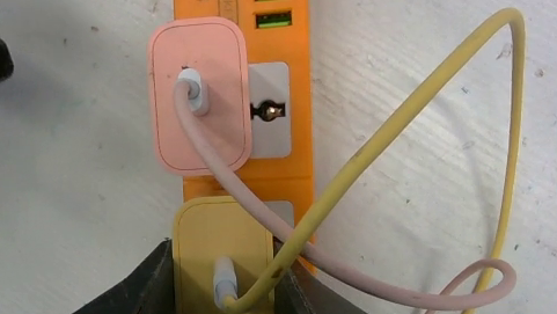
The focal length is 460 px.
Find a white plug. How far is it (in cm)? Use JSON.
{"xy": [198, 88], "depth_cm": 12.0}
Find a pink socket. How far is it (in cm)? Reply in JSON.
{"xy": [209, 44], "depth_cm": 12.3}
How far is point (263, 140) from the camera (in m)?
0.158
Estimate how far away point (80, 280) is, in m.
0.220
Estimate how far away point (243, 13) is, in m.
0.160
